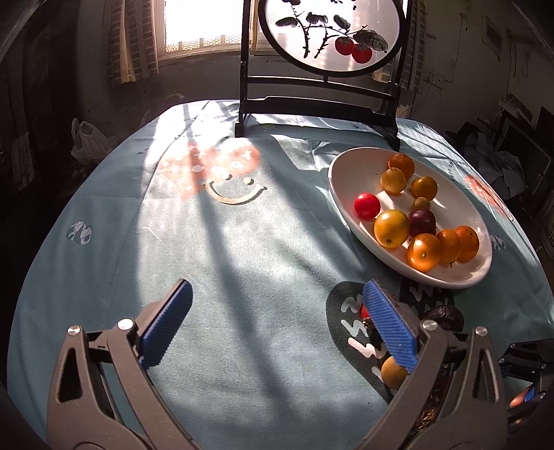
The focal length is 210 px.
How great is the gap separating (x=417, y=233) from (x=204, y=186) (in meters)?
0.259

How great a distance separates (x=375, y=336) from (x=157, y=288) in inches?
7.58

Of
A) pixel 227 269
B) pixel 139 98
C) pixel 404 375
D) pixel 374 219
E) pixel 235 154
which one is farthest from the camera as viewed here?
pixel 139 98

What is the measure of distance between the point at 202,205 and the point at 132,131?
1.166m

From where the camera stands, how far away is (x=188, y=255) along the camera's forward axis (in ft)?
0.619

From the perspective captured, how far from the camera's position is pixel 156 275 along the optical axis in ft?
0.555

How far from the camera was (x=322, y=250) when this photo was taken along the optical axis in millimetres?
204

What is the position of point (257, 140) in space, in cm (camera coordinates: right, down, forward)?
(-3.4, -13.7, 35.2)

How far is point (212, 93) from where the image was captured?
896 mm

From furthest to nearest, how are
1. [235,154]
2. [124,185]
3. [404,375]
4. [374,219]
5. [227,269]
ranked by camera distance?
[235,154] → [124,185] → [374,219] → [227,269] → [404,375]

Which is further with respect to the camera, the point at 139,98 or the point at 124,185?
the point at 139,98

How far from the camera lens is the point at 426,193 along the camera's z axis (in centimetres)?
25.4

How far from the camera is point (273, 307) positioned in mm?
163

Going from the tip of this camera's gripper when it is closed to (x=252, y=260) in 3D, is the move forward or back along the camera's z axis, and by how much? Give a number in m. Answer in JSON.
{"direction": "forward", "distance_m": 0.062}

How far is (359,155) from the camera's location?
301 millimetres

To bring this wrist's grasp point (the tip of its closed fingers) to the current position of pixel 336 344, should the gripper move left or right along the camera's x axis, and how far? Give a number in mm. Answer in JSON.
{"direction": "right", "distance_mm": 47}

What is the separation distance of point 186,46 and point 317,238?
3.623ft

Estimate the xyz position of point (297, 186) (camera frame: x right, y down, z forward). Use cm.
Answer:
(2.7, -4.2, 27.0)

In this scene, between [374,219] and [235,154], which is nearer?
[374,219]

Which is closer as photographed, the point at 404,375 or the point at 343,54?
the point at 404,375

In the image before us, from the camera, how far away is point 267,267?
18.9 cm

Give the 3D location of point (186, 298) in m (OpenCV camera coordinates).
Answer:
(-0.048, 0.042, 0.101)

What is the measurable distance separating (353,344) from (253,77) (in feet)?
1.524

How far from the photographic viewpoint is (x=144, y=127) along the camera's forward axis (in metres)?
0.407

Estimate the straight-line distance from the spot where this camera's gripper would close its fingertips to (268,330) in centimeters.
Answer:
5.5

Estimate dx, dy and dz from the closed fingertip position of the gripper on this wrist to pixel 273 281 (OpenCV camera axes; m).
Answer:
(-0.003, 0.019, 0.048)

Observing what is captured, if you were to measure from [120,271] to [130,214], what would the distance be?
0.257 feet
